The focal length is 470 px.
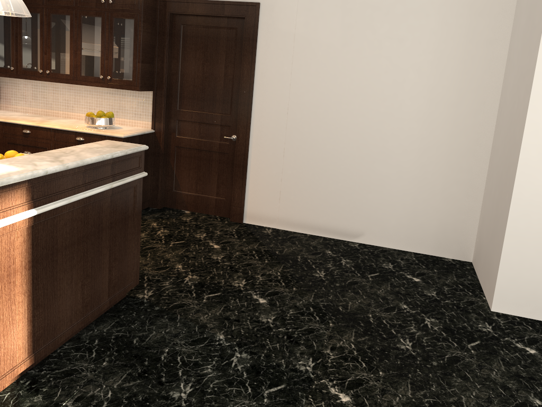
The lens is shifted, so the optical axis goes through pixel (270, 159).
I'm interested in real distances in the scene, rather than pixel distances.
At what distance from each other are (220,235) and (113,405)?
249 centimetres

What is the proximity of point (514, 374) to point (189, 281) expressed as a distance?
2.27 metres

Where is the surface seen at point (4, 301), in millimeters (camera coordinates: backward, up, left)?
(-2143, -650, 1222)

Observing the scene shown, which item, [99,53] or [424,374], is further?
[99,53]

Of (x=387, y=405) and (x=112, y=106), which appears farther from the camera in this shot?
(x=112, y=106)

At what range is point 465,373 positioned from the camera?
2.76m

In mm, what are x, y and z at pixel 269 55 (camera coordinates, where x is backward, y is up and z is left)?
(-4797, 1065, 14)

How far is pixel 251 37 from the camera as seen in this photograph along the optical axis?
4810 millimetres

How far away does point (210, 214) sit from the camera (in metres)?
5.34

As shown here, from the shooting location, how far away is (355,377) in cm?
264

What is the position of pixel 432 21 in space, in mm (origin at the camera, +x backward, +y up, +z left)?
(-4338, 1273, -1496)

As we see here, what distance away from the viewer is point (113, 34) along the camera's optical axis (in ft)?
16.1

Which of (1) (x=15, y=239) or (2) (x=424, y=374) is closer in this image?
(1) (x=15, y=239)

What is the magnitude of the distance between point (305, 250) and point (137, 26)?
2.83 meters

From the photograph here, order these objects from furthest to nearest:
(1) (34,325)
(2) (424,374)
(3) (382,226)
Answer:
(3) (382,226) > (2) (424,374) > (1) (34,325)

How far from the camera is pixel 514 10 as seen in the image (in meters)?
4.14

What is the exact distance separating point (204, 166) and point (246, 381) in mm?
3042

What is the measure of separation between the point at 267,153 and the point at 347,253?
1.32m

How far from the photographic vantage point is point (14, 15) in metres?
2.35

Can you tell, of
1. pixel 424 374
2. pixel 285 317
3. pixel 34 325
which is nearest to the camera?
pixel 34 325

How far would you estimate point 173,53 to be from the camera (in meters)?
5.16

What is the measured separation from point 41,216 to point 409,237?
3515mm

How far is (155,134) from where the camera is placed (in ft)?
17.3
